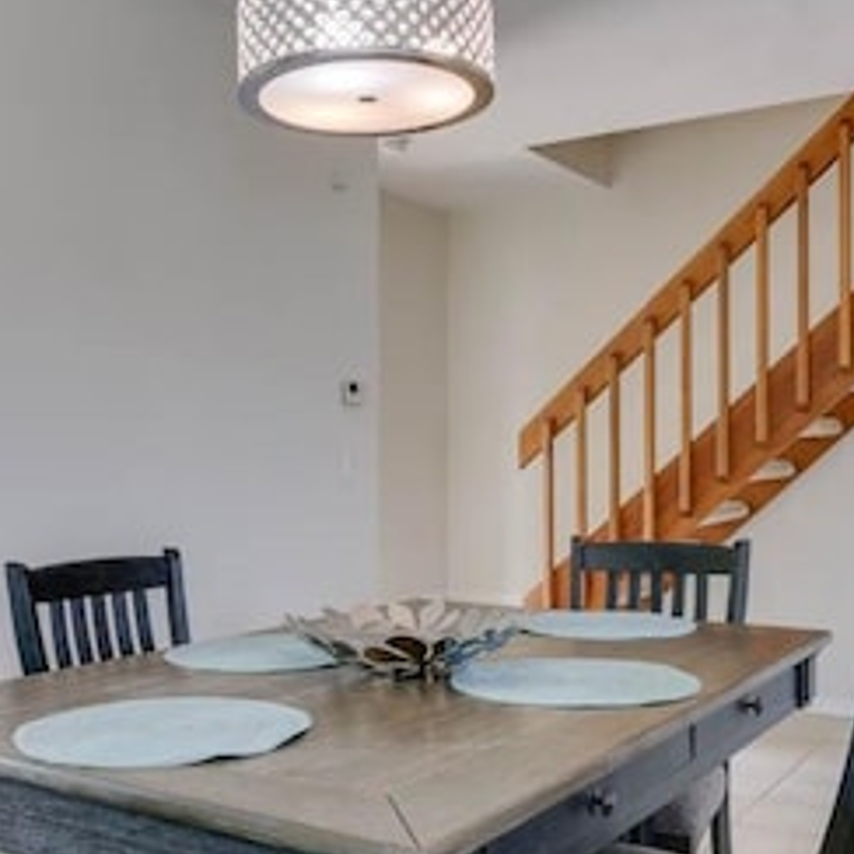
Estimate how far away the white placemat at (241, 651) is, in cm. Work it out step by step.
Opposite edges: (168, 661), (326, 648)
Real size ≈ 29.4 cm
Size in pixels = sqrt((326 - 168)^2 + (661 - 648)^2) = 159 px
Focal length ≈ 1140 px
Distance = focal length * real size / size in pixels = 1140 * 29.4 / 159 = 210.8 cm
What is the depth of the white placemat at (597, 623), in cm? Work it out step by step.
Opposite edges: (520, 625), (697, 625)
Real size ≈ 37.3 cm
Size in pixels = 697 - 520 = 177 px
Distance = focal length * real size / size in pixels = 1140 * 37.3 / 177 = 240.2 cm
